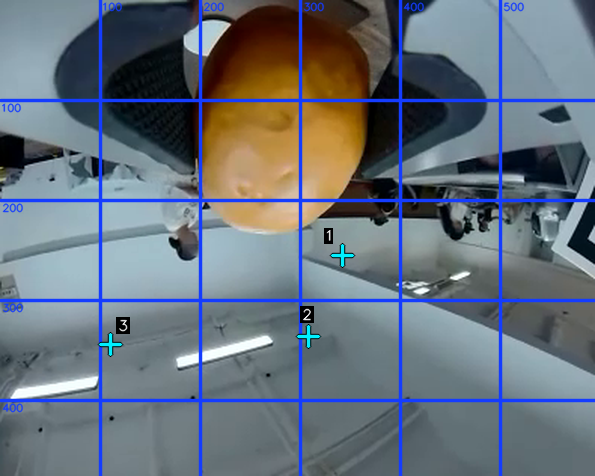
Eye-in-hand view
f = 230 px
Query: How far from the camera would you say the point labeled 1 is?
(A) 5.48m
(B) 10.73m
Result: (A)
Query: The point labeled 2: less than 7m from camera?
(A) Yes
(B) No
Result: (A)
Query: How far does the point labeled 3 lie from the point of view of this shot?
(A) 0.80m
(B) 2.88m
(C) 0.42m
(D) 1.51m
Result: (B)
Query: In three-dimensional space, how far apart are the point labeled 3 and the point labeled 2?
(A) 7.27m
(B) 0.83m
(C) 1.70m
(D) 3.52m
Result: (D)
